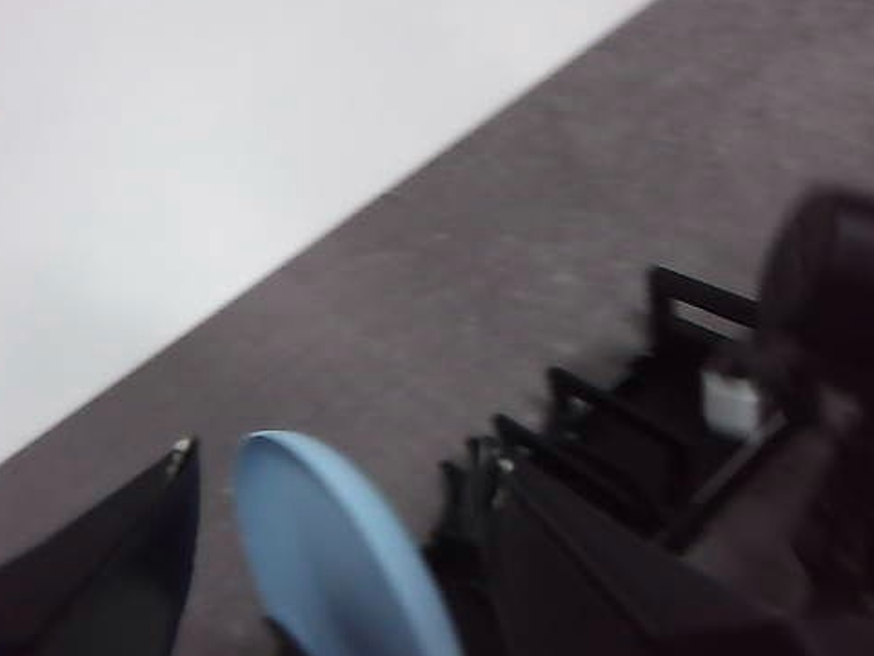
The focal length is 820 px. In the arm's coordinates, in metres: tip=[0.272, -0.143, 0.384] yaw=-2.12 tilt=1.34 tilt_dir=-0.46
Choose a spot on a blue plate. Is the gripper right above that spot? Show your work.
Blue plate: pixel (351, 591)
Spot straight below the gripper: below the picture
Error right in the picture ≈ -0.098 m
Error up in the picture ≈ 0.199 m
Picture right, in the arm's axes = (cos(yaw), sin(yaw)) = (cos(-2.12), sin(-2.12)) = (-0.522, -0.853)
Picture up, in the arm's axes = (-sin(yaw), cos(yaw)) = (0.853, -0.522)
Move = error right × picture right + error up × picture up = -0.098 × (-0.522, -0.853) + 0.199 × (0.853, -0.522) = (0.221, -0.020) m
Target = tip + move = (0.272, -0.143) + (0.221, -0.020) = (0.493, -0.163) m
Length of the move = √(0.221² + (-0.020)²) = 0.222 m
Lined up (within 0.02 m)? 0.222 ≥ 0.02, so no
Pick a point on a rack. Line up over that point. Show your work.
Rack: pixel (618, 429)
Spot straight below the gripper: below the picture
Error right in the picture ≈ 0.074 m
Error up in the picture ≈ 0.289 m
Picture right, in the arm's axes = (cos(yaw), sin(yaw)) = (cos(-2.12), sin(-2.12)) = (-0.522, -0.853)
Picture up, in the arm's axes = (-sin(yaw), cos(yaw)) = (0.853, -0.522)
Move = error right × picture right + error up × picture up = 0.074 × (-0.522, -0.853) + 0.289 × (0.853, -0.522) = (0.208, -0.214) m
Target = tip + move = (0.272, -0.143) + (0.208, -0.214) = (0.480, -0.357) m
Length of the move = √(0.208² + (-0.214)²) = 0.298 m
Lined up before moving (within 0.02 m)? 0.298 ≥ 0.02, so no
